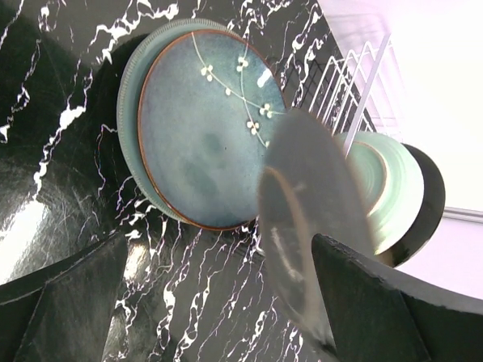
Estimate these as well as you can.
Aligning the TCP with the green plate located at (388, 173) requires a shift to the right.
The forward distance from the fingertips along the tool axis to the green plate located at (388, 173) is 196 millimetres.
The lateral move that lines the hand up with the blue-grey plate located at (212, 105) is 14 millimetres left.
For the fingertips to be even with the blue-grey plate located at (212, 105), the arm must advance 221 millimetres.
